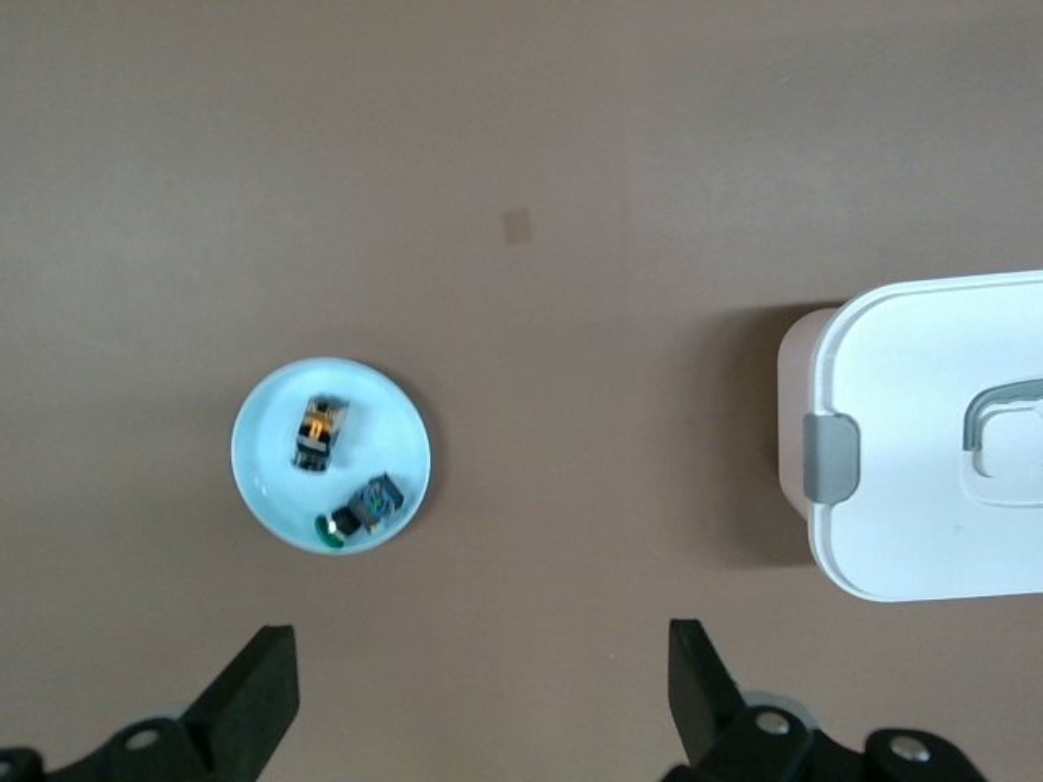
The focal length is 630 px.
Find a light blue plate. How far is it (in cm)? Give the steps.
Location: (382, 439)
Opposite edges: (232, 456), (429, 456)
Size in pixels = 429 - 232 = 197 px
Real size ≈ 18.4 cm
Depth = focal length * real size / size in pixels = 630 * 18.4 / 197 = 58.8 cm
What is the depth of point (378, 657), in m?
0.637
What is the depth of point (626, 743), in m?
0.653
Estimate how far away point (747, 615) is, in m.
0.629
